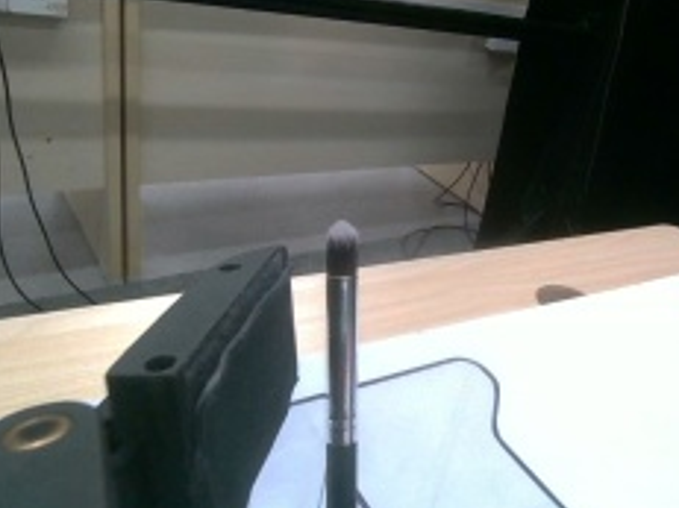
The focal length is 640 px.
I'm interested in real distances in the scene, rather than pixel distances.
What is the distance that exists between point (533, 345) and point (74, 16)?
1.140 m

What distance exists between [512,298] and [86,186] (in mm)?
1149

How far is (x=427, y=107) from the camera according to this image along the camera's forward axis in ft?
5.711

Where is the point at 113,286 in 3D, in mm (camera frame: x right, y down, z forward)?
(-497, 72, 1533)

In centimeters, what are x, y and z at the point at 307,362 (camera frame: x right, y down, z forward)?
(-1.5, 5.5, 33.2)

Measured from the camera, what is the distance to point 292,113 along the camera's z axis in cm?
155.9

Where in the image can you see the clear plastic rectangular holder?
[515, 480]

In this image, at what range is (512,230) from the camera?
1525 mm

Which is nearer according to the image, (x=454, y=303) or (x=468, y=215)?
(x=454, y=303)

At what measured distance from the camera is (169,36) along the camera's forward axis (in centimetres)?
133.8

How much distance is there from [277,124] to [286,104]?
53 mm

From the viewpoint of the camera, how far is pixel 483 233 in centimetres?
150.1

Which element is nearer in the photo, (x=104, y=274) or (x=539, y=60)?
(x=539, y=60)

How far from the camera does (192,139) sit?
4.836 feet

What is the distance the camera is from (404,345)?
13.83 inches

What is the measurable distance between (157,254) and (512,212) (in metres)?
0.875

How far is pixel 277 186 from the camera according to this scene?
2040mm

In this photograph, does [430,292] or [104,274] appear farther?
[104,274]
